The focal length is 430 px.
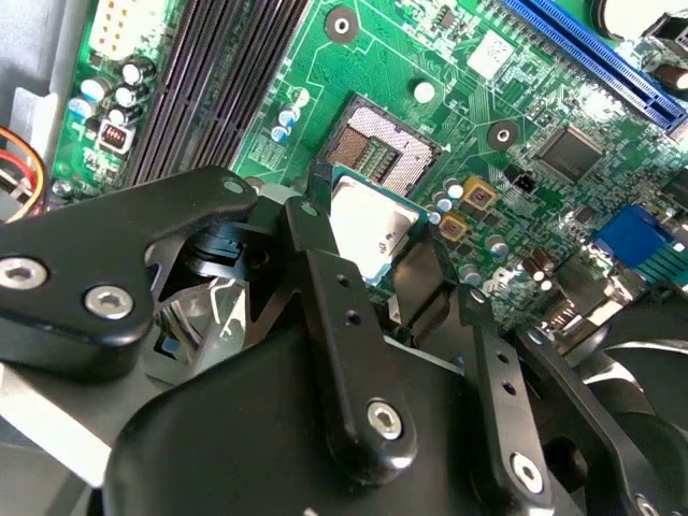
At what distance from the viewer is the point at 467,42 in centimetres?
15.2

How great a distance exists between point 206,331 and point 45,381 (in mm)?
158

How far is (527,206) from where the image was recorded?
18.5cm

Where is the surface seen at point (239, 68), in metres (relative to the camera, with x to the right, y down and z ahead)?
(-0.038, -0.069, 0.156)

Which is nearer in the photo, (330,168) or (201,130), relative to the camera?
(330,168)

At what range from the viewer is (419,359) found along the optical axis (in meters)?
0.092

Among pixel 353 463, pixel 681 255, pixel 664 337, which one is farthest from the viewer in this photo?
pixel 681 255

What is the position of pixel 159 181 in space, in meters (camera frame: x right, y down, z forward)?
(-0.041, -0.017, 0.095)

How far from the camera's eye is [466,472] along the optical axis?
0.072 m

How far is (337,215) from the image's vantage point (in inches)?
5.85

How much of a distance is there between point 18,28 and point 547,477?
228 millimetres

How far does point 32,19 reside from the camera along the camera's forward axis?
0.165 m

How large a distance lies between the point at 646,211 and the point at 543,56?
82 mm

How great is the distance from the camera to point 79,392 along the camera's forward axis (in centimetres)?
6.1

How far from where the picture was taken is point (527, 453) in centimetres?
7.4

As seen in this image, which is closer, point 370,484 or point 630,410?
point 370,484

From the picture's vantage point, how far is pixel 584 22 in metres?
0.146

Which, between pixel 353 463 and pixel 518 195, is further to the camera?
pixel 518 195

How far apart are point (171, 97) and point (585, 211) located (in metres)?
0.177

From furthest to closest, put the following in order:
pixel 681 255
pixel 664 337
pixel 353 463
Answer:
pixel 681 255, pixel 664 337, pixel 353 463

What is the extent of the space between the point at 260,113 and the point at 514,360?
12.9cm

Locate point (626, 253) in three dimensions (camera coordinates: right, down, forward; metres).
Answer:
(0.117, -0.001, 0.173)

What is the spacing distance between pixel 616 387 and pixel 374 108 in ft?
0.451
